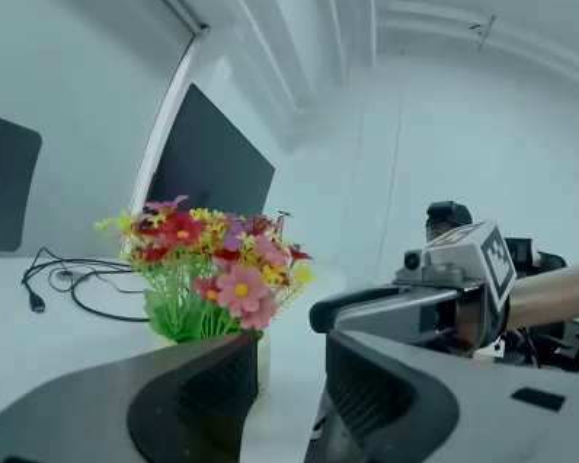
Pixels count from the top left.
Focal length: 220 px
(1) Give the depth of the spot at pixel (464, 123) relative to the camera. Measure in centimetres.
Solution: Around 123.5 cm
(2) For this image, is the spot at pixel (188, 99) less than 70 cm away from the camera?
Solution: Yes
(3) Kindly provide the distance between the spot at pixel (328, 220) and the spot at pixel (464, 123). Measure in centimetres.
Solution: Around 125.9 cm
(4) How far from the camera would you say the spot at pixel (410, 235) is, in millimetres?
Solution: Around 1321 mm
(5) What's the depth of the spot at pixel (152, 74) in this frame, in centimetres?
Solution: Around 66.5 cm
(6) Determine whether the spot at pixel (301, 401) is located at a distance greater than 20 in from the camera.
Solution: No
